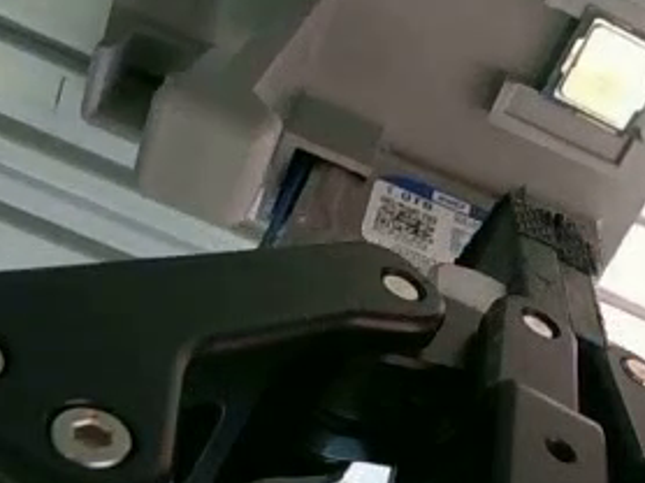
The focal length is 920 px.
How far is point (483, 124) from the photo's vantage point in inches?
13.94

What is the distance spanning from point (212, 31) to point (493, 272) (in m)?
0.23

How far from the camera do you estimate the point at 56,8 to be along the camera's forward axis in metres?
0.38

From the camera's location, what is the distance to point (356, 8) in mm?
345

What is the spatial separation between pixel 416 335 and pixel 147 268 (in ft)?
0.11

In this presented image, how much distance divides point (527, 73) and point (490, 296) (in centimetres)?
22.3

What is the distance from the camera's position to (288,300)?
10.5cm

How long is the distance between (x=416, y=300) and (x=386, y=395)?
0.042 ft

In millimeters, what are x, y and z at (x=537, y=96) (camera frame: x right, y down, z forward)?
(80, -54, 338)

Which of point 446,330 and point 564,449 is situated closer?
point 564,449

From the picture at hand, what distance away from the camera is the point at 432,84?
351 mm

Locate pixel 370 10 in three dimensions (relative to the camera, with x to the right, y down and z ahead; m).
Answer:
(0.018, -0.084, 0.344)

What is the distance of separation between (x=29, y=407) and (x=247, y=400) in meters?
0.03

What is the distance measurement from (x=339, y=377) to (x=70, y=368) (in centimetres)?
3.6

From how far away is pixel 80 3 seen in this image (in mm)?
373

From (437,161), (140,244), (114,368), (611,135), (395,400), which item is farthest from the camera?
(140,244)

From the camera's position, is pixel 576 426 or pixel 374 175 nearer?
pixel 576 426

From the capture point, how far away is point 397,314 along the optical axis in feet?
0.36

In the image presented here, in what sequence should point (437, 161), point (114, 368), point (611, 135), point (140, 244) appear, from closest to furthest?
point (114, 368)
point (611, 135)
point (437, 161)
point (140, 244)

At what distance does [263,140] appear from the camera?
22.8cm

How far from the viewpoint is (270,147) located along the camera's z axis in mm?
231

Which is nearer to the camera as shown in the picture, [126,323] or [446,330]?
[126,323]

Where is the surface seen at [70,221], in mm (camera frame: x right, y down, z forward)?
(-107, -8, 421)
